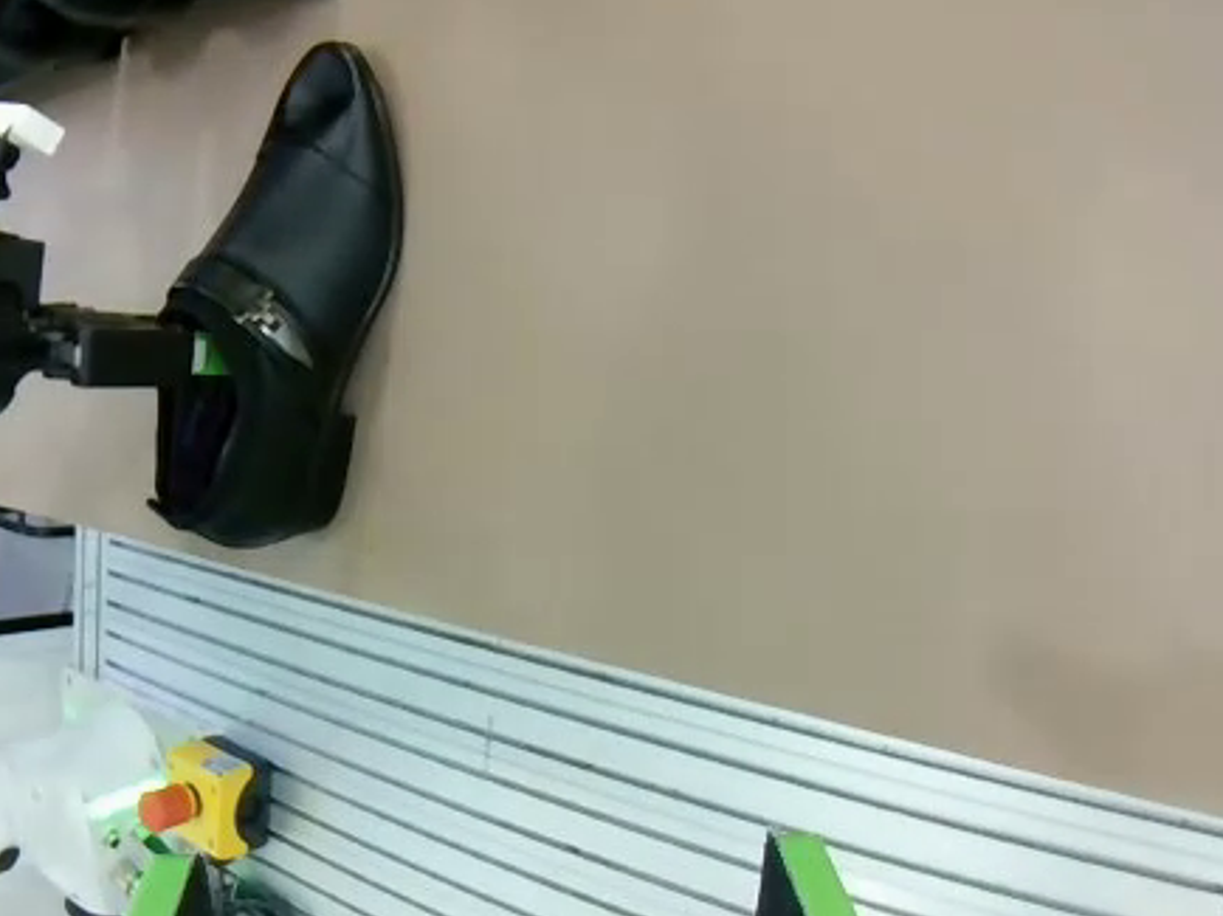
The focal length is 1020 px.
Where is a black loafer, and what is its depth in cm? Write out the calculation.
Pixel: (286, 288)
Edges: (187, 270), (373, 316)
Size in pixels = √((373 - 187)² + (316 - 270)²) = 192 px
Physical size ≈ 9.8 cm
Depth = focal length × physical size / size in pixels = 1020 × 9.8 / 192 = 52.1 cm
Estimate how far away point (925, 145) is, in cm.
35.1
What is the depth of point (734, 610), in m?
0.427
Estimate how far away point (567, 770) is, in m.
0.653
